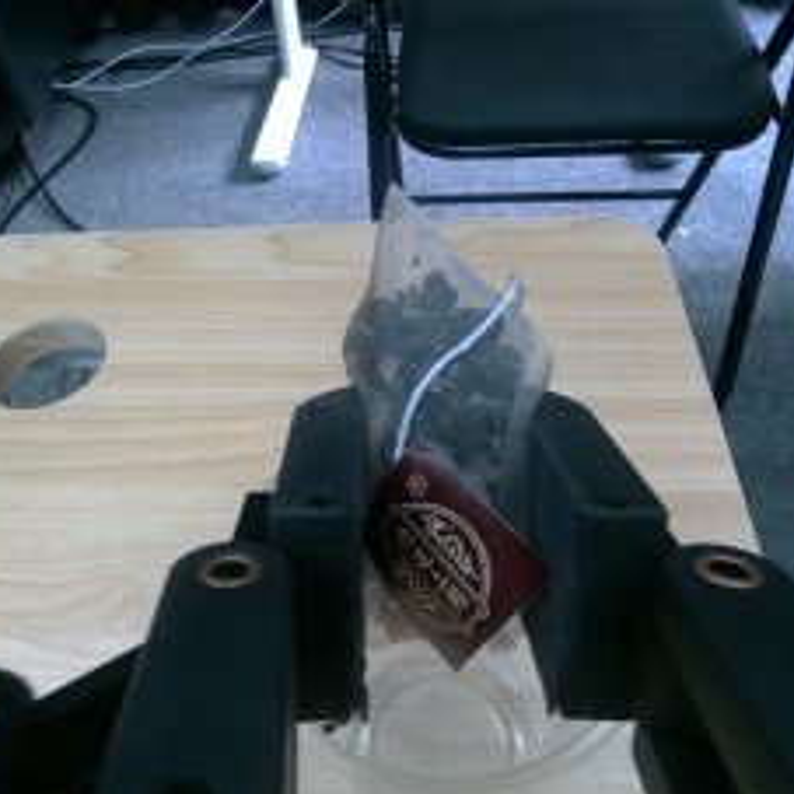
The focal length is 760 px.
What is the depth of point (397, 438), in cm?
9.5
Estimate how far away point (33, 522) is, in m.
0.252
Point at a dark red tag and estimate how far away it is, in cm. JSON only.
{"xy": [459, 568], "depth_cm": 8.8}
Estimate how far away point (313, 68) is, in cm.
170.8
